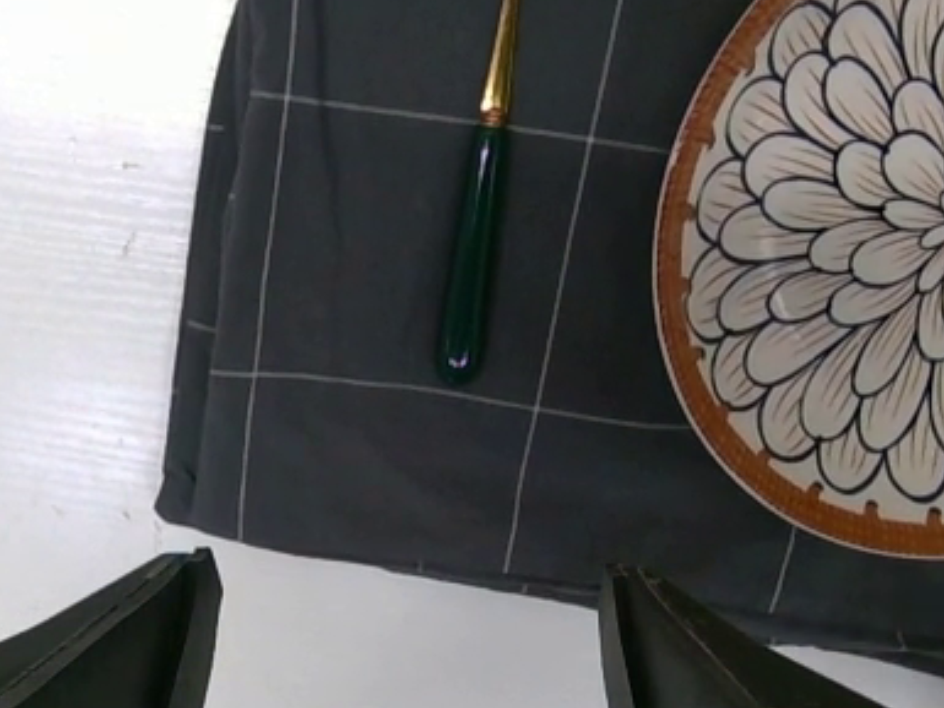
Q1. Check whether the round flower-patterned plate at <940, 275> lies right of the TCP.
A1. yes

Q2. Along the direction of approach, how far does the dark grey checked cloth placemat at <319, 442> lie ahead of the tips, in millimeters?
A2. 138 millimeters

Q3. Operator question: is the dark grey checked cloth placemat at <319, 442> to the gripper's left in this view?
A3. yes

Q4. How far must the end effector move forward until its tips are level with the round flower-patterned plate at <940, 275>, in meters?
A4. 0.162 meters

